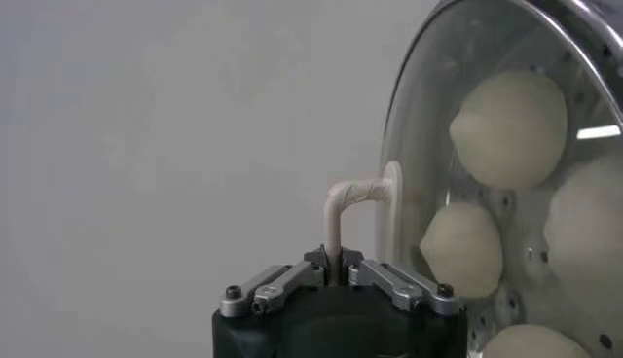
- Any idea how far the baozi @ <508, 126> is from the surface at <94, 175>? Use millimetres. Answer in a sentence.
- In the real scene, the baozi @ <508, 126> and the surface at <94, 175> are separated by 544 millimetres, point to point.
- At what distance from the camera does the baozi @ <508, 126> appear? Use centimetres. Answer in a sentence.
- The z-distance from the camera to the baozi @ <508, 126> is 18.6 centimetres.
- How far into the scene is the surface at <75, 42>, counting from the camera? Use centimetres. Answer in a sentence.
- The surface at <75, 42> appears at a camera distance of 49.5 centimetres.
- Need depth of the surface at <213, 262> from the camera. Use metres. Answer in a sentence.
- In this image, the depth of the surface at <213, 262> is roughly 0.500 metres.
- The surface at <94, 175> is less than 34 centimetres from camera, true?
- no
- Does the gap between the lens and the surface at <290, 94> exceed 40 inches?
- no
